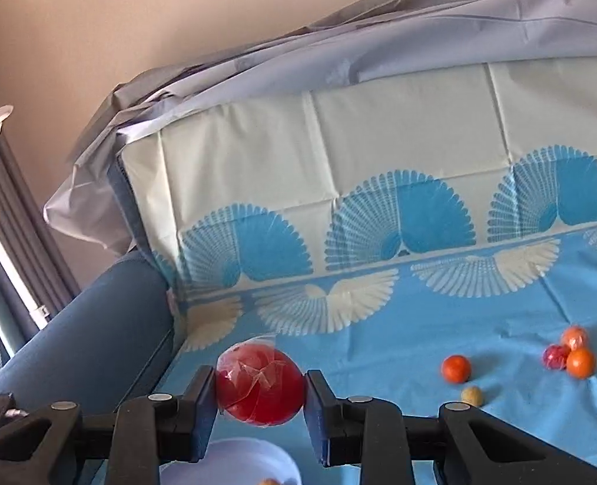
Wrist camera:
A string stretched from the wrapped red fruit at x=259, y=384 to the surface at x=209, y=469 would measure 42.3 centimeters.
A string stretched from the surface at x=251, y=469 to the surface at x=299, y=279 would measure 40.8 centimeters.
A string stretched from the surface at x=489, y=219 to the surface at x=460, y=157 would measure 11.9 centimeters.
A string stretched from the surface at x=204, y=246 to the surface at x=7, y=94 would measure 77.7 centimeters.
